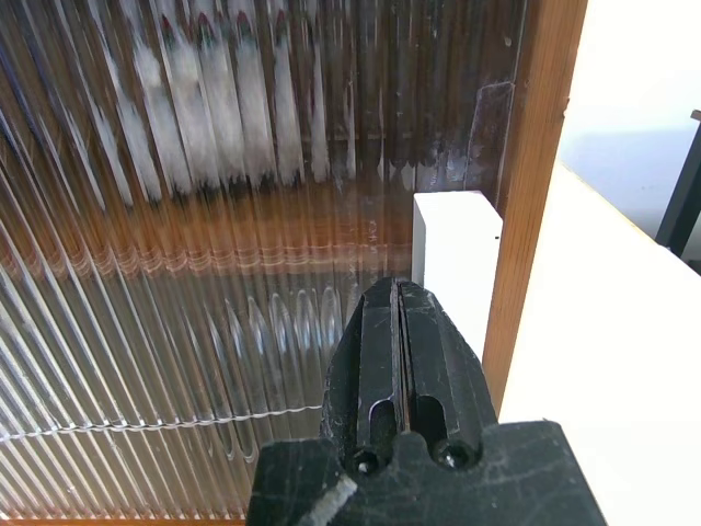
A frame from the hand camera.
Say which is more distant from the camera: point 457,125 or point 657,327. Given point 457,125 and point 657,327, the farther one from the lens is point 657,327.
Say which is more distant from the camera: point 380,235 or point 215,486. Given point 380,235 and point 215,486, the farther one from the lens is point 215,486.
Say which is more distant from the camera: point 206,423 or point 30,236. Given point 206,423 and point 30,236, the farther one from the lens is point 206,423.
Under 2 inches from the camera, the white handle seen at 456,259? No
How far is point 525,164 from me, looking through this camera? The estimated depth of point 525,164 from the camera is 4.3 inches.
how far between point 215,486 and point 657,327 The distance of point 215,486 from point 657,327 is about 11.5 inches.
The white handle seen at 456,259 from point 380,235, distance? A string stretched from the white handle seen at 456,259 to point 380,235 would measure 1.0 inches.
